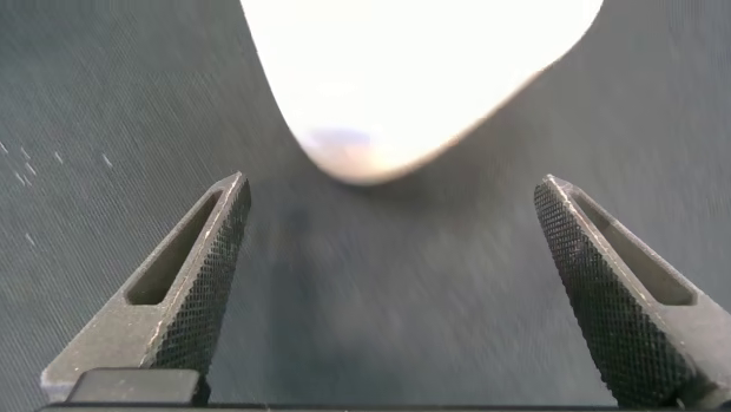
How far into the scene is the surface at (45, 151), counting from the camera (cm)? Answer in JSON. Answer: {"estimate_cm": 15.1}
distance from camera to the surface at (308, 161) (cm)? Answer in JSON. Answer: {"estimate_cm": 16.4}
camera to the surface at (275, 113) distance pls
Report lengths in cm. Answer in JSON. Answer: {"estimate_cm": 16.8}
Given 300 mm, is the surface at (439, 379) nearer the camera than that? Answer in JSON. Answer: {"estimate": true}
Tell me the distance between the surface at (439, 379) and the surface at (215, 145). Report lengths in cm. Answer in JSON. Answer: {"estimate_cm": 13.2}
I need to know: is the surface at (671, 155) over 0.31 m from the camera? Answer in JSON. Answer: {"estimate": false}
